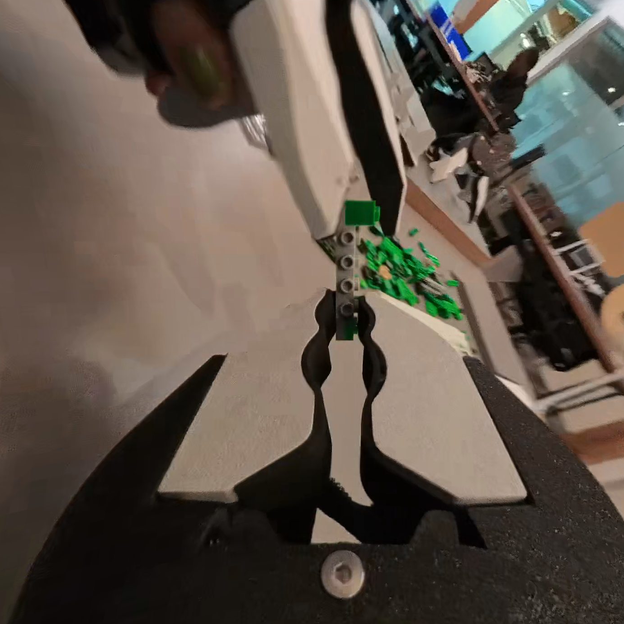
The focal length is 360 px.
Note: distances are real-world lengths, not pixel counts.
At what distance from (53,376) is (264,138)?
0.911ft

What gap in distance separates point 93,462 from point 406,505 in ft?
0.412

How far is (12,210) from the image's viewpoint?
16.9cm

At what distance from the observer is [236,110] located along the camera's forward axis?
0.373 feet

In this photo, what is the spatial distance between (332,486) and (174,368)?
0.108m

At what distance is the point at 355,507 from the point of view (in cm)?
20.3

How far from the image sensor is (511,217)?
1.971 metres

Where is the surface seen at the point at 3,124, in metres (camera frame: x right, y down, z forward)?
(-0.139, -0.086, 0.187)

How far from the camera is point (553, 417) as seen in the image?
3128 millimetres

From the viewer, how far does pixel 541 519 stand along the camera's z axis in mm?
55

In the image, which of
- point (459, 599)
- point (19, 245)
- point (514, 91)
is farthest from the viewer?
point (514, 91)

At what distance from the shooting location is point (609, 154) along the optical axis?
379.0cm

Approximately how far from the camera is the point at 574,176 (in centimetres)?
404.2

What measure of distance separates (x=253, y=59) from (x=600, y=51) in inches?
251.25

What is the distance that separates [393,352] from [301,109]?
66 mm

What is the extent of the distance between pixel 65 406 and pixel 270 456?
0.373 feet

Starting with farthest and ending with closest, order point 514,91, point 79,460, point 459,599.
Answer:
point 514,91
point 79,460
point 459,599

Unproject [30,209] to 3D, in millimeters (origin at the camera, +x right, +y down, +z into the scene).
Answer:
(-120, -44, 175)

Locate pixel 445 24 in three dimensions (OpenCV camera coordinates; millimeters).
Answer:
(1161, -2422, 3046)

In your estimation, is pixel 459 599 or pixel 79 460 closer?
pixel 459 599

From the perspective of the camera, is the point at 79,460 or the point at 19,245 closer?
the point at 79,460

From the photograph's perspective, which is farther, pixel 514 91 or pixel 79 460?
pixel 514 91

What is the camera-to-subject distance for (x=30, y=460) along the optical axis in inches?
5.21
